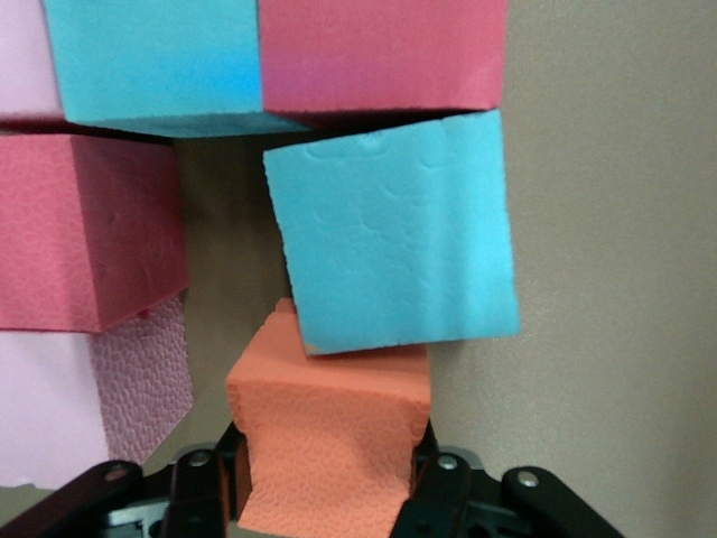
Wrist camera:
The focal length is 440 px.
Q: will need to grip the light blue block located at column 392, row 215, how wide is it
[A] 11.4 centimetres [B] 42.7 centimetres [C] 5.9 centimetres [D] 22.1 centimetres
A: [C] 5.9 centimetres
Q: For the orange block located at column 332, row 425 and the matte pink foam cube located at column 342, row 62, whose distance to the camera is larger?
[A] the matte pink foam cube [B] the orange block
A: [B] the orange block
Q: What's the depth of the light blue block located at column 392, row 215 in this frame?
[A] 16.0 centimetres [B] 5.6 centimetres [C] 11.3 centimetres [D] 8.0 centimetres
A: [C] 11.3 centimetres
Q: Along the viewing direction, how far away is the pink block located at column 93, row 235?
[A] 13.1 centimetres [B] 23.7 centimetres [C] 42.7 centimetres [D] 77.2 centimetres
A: [A] 13.1 centimetres
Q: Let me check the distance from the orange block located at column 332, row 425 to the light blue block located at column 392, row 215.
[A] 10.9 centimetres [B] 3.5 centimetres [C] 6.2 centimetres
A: [C] 6.2 centimetres
